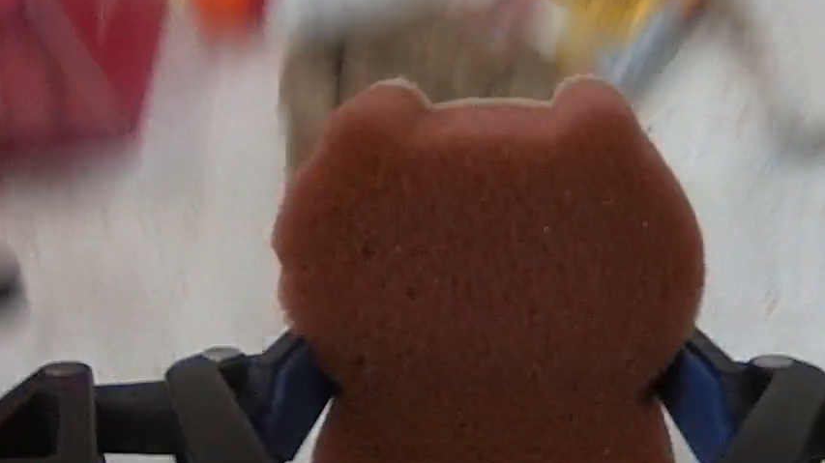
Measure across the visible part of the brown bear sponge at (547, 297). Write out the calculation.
Real span: about 6.1 cm
Opposite edges: (282, 294), (699, 300)
Span in pixels = sqrt((699 - 282)^2 + (300 - 294)^2) = 417 px
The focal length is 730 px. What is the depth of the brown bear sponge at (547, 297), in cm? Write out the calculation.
Depth = focal length * real span / span in pixels = 730 * 6.1 / 417 = 10.7 cm
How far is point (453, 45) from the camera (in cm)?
30.1
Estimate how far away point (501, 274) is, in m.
0.10
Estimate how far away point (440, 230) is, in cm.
9.9
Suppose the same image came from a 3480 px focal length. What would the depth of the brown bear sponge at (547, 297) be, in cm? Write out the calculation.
Depth = focal length * real span / span in pixels = 3480 * 6.1 / 417 = 50.9 cm
